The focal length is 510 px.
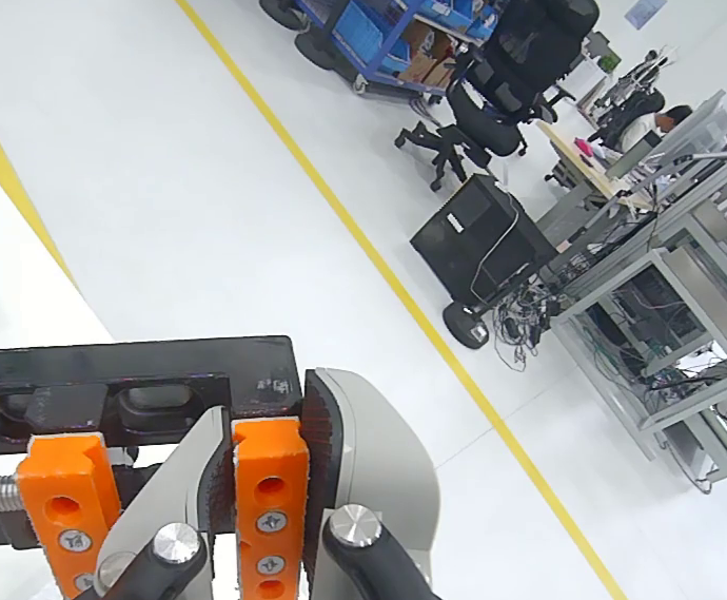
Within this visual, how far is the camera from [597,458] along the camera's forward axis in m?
2.637

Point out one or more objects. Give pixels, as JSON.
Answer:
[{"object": "black screw clamp", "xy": [94, 382]}]

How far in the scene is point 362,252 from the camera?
2.518 metres

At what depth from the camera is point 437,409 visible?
2082 mm

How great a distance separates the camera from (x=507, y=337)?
113.37 inches

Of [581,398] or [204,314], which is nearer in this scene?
[204,314]

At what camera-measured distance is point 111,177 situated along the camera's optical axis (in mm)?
1781

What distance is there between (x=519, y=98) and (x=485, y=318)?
1685 mm

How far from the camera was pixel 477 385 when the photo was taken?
2377 mm

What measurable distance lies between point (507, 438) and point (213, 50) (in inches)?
99.99

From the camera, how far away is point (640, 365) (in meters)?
3.799

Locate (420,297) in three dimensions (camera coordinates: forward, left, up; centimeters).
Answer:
(258.3, -27.3, -2.9)

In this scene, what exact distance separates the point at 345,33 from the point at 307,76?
45.9 cm

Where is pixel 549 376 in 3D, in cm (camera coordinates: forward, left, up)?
(289.9, -98.4, -44.9)

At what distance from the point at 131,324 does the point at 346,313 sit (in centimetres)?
91.6

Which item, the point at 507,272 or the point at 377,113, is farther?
the point at 377,113

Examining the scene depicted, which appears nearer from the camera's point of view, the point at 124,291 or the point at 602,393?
the point at 124,291

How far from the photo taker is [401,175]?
133.73 inches
